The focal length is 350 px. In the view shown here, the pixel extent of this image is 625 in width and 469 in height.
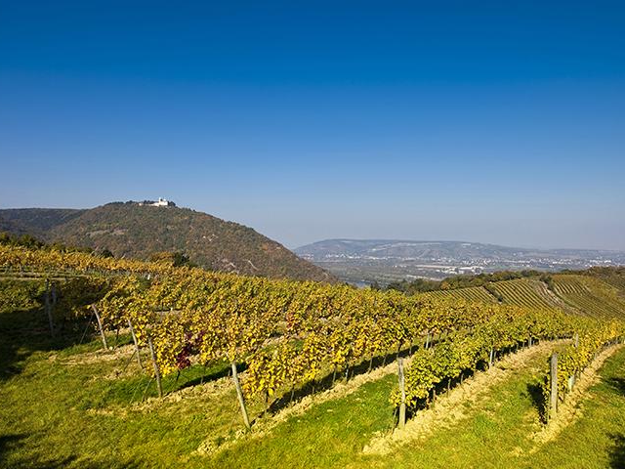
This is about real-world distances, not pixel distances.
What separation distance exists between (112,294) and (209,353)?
16552mm

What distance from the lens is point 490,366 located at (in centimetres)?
2163

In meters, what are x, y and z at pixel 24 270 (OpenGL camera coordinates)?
(-30.05, -3.79, -35.98)

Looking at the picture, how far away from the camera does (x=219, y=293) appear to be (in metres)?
32.6

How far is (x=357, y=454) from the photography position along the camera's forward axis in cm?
1113

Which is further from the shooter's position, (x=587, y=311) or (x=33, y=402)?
(x=587, y=311)

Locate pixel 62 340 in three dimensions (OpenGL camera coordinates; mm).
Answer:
(-15711, -6685, -21624)

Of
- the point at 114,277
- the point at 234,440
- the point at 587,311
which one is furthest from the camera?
the point at 587,311

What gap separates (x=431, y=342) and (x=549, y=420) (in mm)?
17477

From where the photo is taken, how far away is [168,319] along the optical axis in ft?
54.7

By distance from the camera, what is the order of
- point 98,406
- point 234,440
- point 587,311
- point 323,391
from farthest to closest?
point 587,311 > point 323,391 > point 98,406 > point 234,440

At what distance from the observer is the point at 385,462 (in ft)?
35.2

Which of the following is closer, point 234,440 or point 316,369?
point 234,440

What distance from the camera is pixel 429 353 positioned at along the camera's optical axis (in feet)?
57.8

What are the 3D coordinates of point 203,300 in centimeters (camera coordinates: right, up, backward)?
(-1023, -625, -3260)

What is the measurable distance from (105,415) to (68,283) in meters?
16.3

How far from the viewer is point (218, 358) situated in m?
16.6

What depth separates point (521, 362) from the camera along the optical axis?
24.5 meters

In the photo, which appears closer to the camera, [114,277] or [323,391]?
[323,391]

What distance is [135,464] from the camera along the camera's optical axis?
33.5ft

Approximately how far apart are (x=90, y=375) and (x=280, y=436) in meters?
10.8

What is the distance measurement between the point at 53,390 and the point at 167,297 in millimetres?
11861

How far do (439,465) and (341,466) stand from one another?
3041 millimetres
